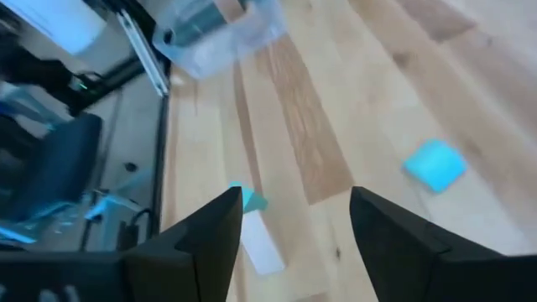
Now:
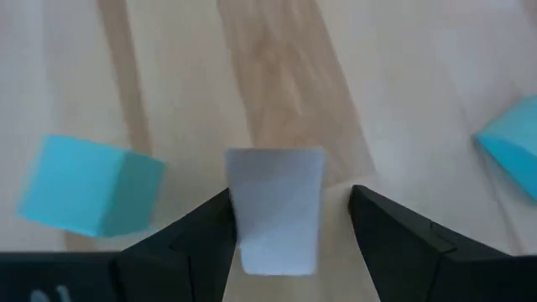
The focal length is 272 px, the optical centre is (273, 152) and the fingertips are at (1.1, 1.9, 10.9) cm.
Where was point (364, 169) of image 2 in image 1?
[350, 185]
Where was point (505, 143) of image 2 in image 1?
[417, 166]
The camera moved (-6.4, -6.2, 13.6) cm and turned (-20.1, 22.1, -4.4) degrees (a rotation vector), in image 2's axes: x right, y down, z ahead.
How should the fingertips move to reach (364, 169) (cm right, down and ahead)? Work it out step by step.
Match in image 1: (350, 185)
Lens distortion: small
Without the rotation = (350, 185) rotated by (20.1, -22.1, 4.4) degrees = (243, 89)
Parallax in x = 243 − 364 = -121 px
Pixels from centre = 243 − 273 = -30 px
Depth = (focal length × move right − pixels from centre × move ahead) / parallax = (272 × (-6.4) − (-30) × 13.6) / (-121) = (-1740.8 − (-408)) / (-121) = -1332.8 / (-121) = 11.0 cm
Right of the camera = (x − centre x) × depth / focal length = (364 − 273) × 11.0 / 272 = 3.7 cm
Down from the camera = (y − centre y) × depth / focal length = (169 − 152) × 11.0 / 272 = 0.7 cm
From the fingertips = (right, down, depth) − fingertips = (3.7, 0.7, 11.0) − (1.1, 1.9, 10.9) = (2.6, -1.2, 0.1) cm
Is that point where the fingertips would close? maybe
